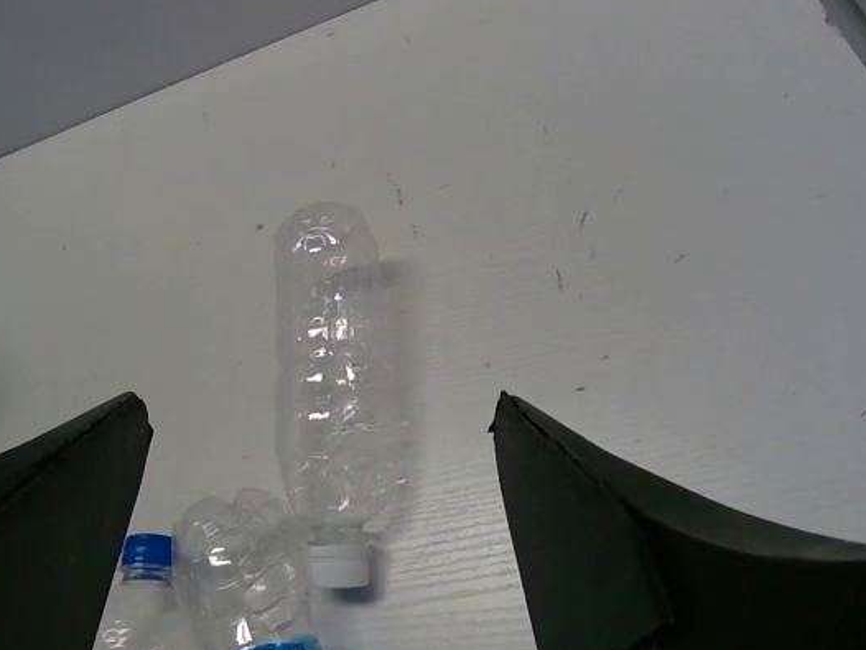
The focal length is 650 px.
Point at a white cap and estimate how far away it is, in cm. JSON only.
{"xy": [338, 566], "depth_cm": 31.9}
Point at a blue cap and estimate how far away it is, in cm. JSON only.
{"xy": [144, 550], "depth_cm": 35.5}
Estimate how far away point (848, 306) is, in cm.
30.6
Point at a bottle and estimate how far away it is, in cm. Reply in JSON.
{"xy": [341, 427], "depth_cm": 35.4}
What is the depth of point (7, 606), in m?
0.09
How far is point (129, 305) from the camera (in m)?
0.51
